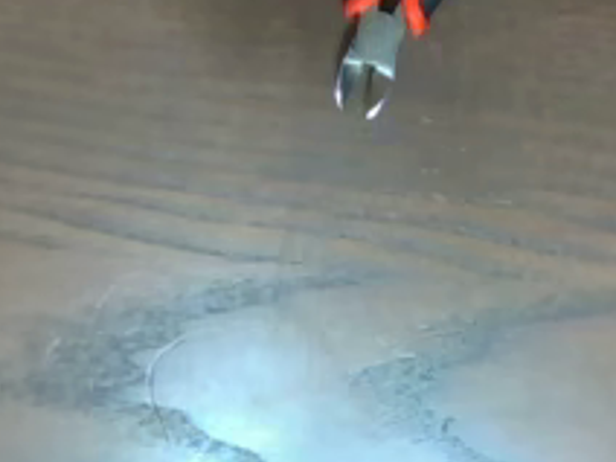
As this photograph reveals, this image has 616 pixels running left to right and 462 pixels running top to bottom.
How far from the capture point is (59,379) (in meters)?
0.287

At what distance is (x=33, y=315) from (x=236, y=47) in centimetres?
9.8

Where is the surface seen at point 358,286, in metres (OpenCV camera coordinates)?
(0.016, 0.016, 0.280)

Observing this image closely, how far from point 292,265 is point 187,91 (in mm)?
59

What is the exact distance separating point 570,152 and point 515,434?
8.6cm

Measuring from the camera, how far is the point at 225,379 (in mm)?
285

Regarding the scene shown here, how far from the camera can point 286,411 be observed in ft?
0.938

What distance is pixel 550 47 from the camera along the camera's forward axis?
26.9 centimetres

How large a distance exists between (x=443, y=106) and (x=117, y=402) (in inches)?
5.09

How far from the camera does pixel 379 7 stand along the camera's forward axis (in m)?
0.260

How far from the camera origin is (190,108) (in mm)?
275

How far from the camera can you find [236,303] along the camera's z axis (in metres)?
0.282

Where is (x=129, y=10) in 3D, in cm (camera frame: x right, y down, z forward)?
(-5.1, -6.4, 27.2)

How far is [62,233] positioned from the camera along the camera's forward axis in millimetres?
281

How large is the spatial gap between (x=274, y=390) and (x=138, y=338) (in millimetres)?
43

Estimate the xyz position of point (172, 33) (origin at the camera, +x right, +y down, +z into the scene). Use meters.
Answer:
(-0.038, -0.057, 0.272)

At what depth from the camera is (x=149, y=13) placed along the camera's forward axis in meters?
0.272
